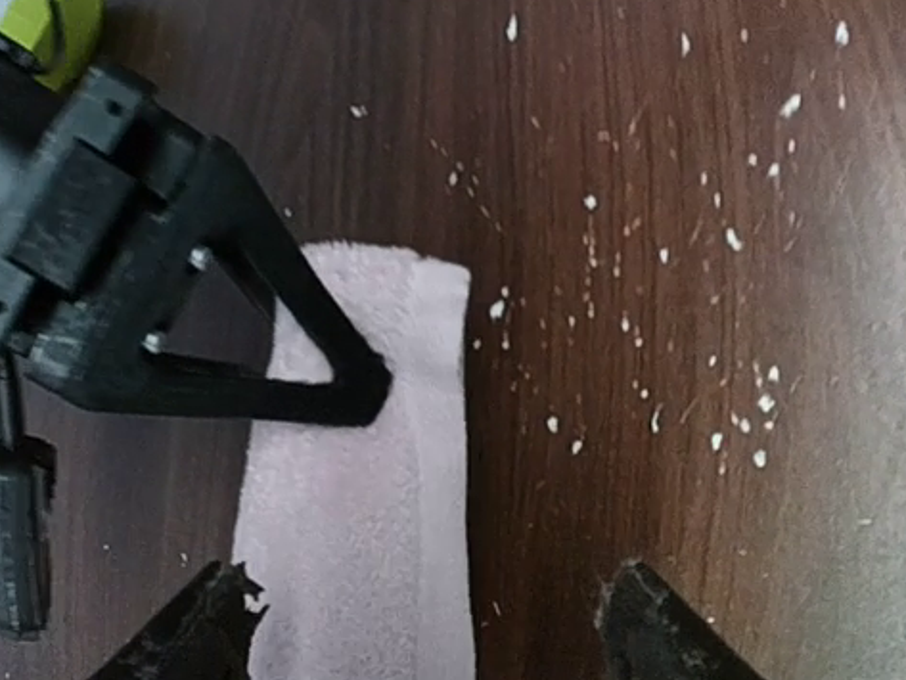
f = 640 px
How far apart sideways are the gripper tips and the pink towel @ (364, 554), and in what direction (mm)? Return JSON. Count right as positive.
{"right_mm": -15}

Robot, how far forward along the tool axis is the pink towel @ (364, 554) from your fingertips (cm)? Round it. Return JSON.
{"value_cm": 4}

